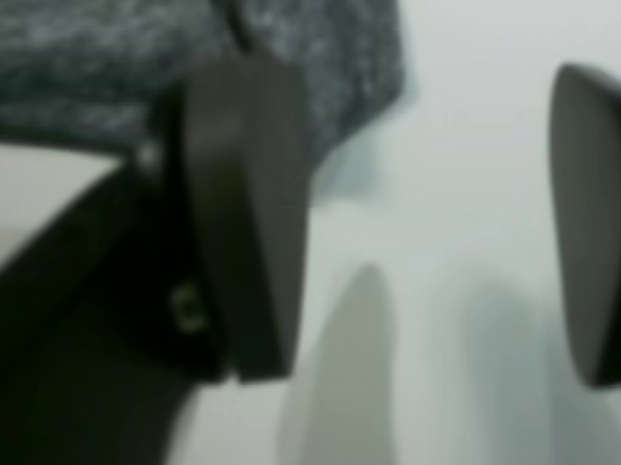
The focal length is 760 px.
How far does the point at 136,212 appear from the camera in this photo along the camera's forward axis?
0.284ft

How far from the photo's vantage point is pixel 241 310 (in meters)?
0.090

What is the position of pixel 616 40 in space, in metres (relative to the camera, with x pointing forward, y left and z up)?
(0.166, -0.071, 0.045)

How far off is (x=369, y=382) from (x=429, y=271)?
27mm

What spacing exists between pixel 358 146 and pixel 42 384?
10.6 centimetres

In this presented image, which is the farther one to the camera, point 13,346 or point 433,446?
point 433,446

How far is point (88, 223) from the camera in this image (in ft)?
0.284

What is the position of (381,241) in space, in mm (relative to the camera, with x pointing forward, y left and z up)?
(168, -16, -2)

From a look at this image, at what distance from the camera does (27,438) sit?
0.070 metres

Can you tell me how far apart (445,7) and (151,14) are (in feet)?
0.205

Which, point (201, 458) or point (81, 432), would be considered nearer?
point (81, 432)

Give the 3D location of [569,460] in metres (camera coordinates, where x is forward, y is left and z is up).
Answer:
(0.172, -0.060, -0.053)

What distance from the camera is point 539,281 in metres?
0.170

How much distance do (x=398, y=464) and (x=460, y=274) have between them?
44 millimetres

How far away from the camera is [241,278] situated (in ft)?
0.288

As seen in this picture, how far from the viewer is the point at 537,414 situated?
0.171 metres

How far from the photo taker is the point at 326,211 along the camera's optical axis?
16.7 cm

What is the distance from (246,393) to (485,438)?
0.178ft

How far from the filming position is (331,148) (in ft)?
0.544
